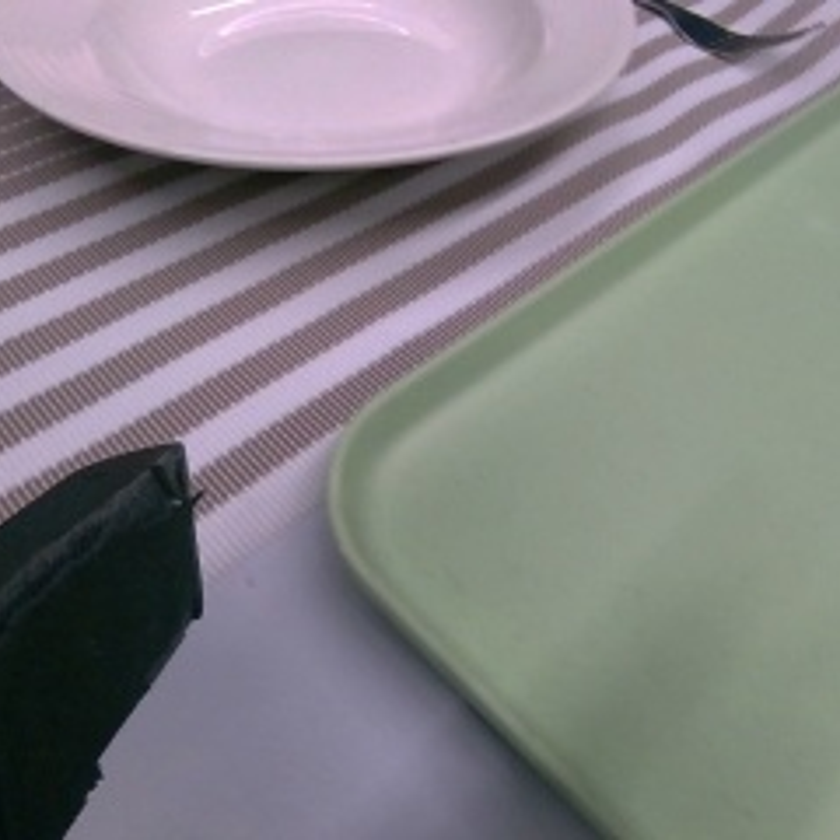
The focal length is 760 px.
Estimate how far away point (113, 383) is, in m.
0.190
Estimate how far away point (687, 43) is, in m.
0.323
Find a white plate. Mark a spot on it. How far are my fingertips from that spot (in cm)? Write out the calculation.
Where the fingertips would meet: pixel (562, 470), depth ~ 11.4 cm
White plate: pixel (232, 82), depth ~ 26.7 cm
Forward = object depth - fingertip depth = 26.7 - 11.4 = 15.3 cm
Right of the fingertips ~ -10.3 cm
Down from the fingertips ~ -12.7 cm
Total distance = sqrt(forward**2 + right**2 + down**2) = sqrt(15.3**2 + (-10.3)**2 + (-12.7)**2) = 22.4 cm
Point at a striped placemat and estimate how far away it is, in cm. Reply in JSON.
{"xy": [155, 302], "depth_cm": 20.8}
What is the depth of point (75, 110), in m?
0.203
